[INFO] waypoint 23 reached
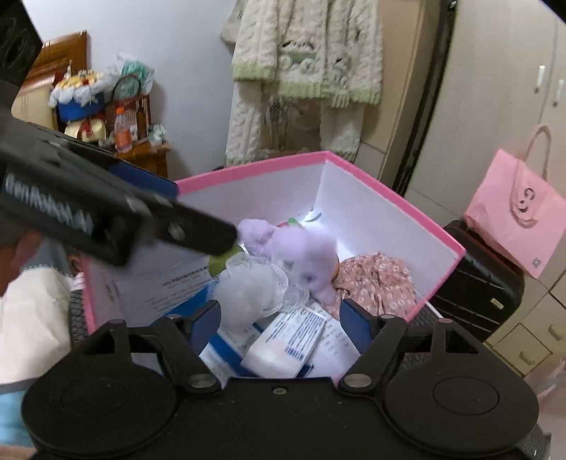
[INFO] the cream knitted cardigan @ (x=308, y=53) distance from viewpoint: 64.8 cm.
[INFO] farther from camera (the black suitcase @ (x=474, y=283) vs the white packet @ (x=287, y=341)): The black suitcase.
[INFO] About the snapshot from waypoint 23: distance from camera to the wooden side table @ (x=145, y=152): 83.8 cm.
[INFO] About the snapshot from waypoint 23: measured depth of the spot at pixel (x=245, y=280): 21.5 cm.
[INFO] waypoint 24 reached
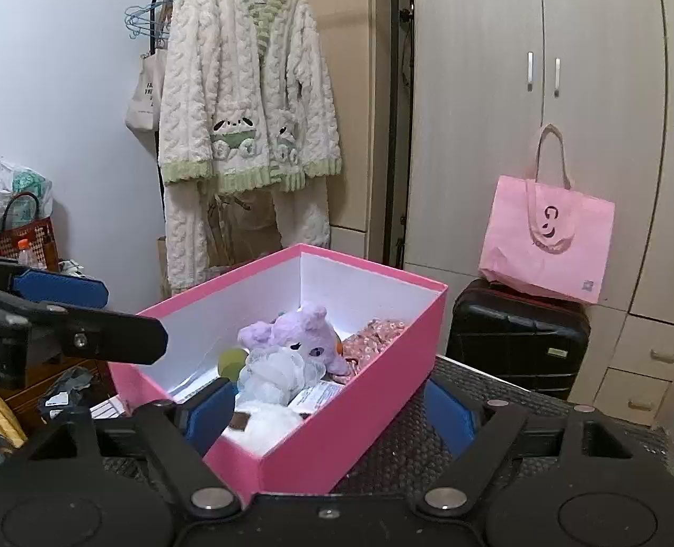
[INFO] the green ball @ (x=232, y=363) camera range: 38.0 cm.
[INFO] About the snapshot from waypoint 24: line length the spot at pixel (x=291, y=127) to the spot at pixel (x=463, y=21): 58.1 cm.
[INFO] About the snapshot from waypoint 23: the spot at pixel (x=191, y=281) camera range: 26.8 cm.
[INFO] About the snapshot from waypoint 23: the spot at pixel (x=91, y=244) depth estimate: 6.4 cm.
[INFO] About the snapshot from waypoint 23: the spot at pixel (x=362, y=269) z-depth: 26.6 cm.
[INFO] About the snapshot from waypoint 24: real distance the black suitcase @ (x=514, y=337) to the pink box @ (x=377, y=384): 68.0 cm.
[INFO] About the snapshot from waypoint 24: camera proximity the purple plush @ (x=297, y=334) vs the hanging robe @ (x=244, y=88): The purple plush.
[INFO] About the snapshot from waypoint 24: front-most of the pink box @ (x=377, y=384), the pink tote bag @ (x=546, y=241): The pink box.
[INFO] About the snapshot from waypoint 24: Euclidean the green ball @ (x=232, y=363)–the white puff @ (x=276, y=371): 6.4 cm.
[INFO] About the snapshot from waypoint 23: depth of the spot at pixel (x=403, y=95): 82.2 cm.
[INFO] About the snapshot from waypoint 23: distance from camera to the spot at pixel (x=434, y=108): 67.7 cm.
